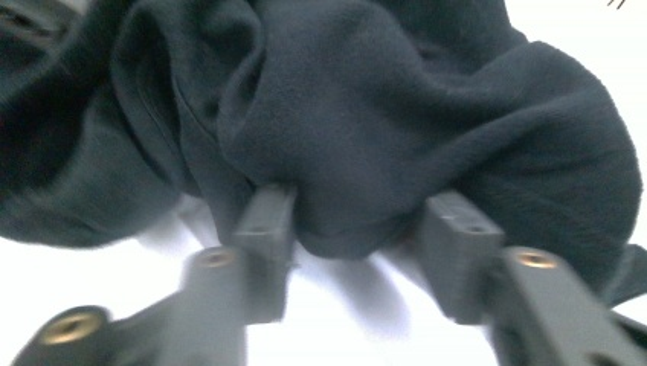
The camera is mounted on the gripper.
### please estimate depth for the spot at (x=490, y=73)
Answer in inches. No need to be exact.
~4 inches

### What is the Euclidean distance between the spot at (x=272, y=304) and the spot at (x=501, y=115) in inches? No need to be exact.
~3 inches

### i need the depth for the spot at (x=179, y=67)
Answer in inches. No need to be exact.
~4 inches

